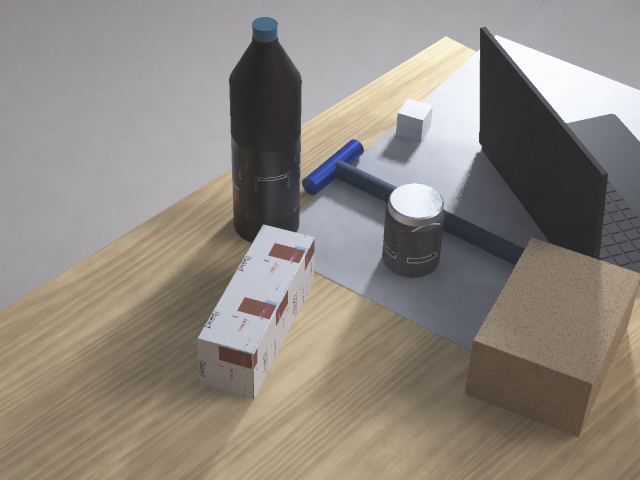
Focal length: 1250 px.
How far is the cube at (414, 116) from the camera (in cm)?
180.6
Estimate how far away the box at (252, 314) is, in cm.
157.3
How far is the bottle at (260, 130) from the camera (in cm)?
154.0
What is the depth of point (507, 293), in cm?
144.6
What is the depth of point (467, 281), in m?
1.591
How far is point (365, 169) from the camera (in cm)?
175.4
